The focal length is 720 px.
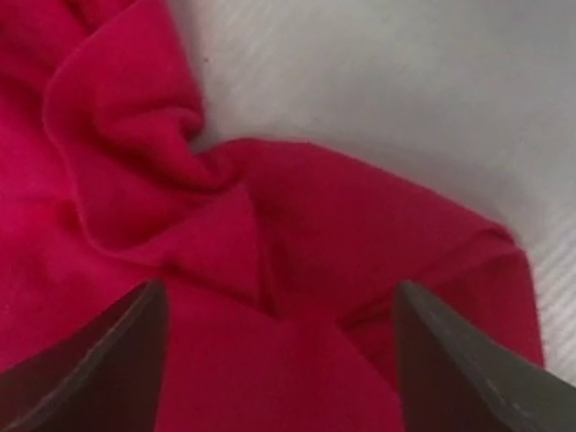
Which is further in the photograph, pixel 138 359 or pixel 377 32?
pixel 377 32

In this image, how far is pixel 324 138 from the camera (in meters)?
0.230

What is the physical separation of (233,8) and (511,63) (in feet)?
0.294

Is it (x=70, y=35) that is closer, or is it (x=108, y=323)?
(x=108, y=323)

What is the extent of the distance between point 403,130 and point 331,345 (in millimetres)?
72

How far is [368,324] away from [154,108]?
94mm

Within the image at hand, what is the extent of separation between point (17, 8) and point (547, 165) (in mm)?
179

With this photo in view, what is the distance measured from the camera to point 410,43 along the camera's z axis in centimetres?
22.3

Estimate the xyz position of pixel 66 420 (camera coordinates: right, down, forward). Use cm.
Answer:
(-2.6, 2.4, 8.2)

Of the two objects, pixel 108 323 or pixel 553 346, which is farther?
pixel 553 346

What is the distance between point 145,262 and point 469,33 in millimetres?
120

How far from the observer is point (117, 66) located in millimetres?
215

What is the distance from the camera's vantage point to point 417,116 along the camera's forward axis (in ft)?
0.739

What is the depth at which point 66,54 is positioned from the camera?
0.228 m

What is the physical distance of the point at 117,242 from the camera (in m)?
0.204

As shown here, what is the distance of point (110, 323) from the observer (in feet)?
0.379

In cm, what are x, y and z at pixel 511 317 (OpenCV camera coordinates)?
(6.6, 3.0, 21.1)

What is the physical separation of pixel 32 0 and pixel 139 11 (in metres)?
0.047

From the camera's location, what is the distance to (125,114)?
216 millimetres

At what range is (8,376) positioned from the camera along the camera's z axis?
9.2 centimetres

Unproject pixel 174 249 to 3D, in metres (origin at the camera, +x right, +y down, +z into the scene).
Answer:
(-0.033, 0.009, 0.205)
